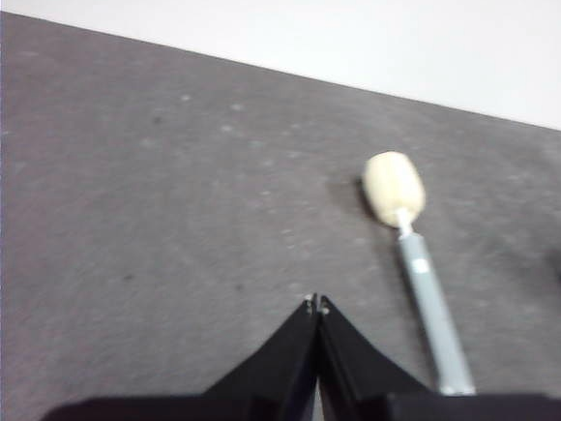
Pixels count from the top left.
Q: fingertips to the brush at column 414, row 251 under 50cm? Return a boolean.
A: True
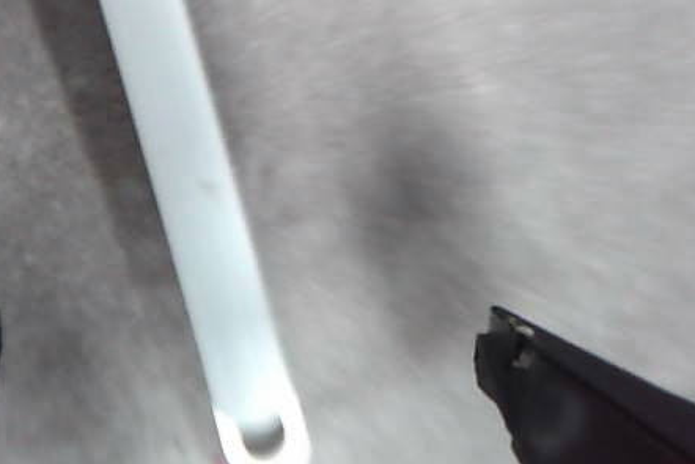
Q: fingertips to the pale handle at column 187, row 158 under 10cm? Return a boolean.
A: True
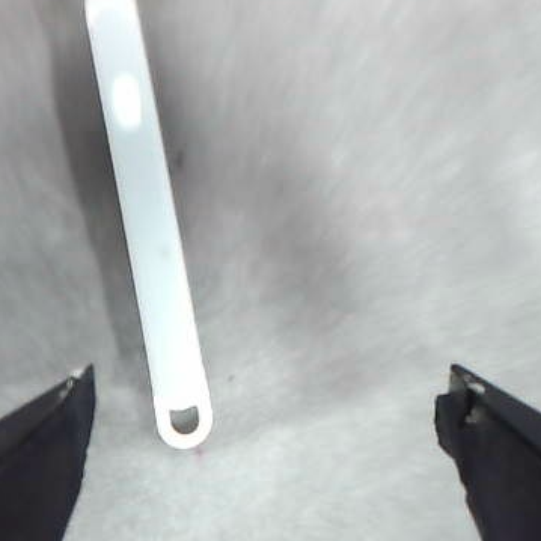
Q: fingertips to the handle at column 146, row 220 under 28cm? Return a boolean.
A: True
